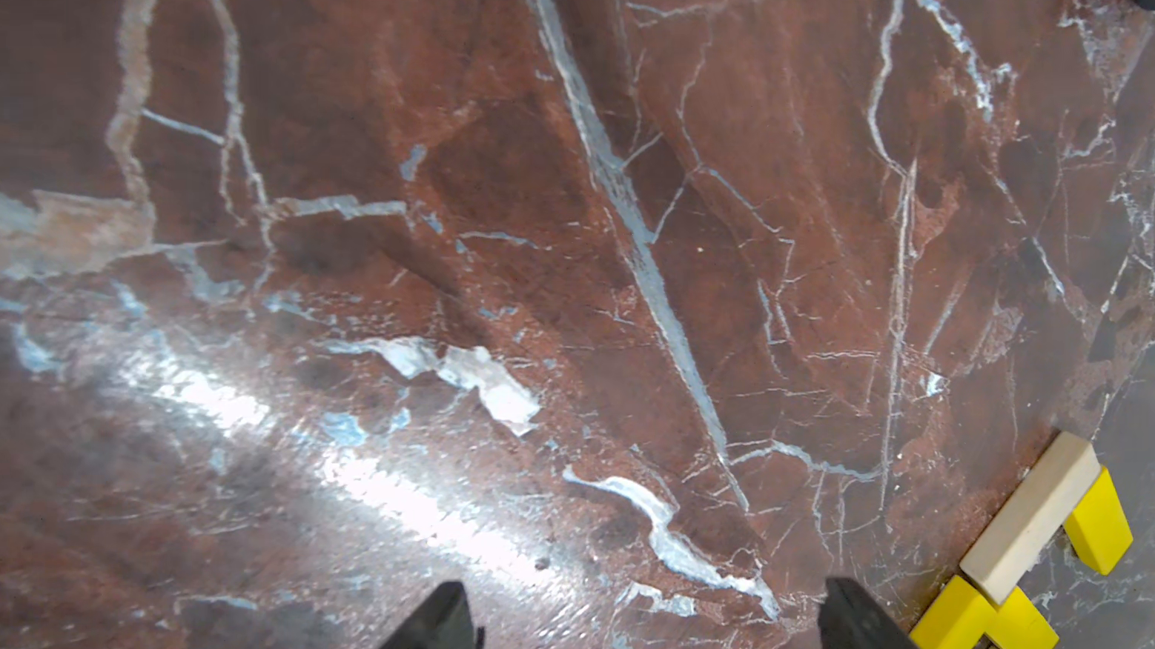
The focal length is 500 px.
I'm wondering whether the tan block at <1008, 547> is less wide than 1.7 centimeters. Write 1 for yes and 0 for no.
0
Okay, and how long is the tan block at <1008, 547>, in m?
0.092 meters
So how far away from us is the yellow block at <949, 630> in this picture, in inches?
10.0 inches
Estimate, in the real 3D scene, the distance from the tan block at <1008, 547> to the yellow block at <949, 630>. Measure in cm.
5.0 centimeters
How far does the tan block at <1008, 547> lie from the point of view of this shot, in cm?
25.5 centimeters
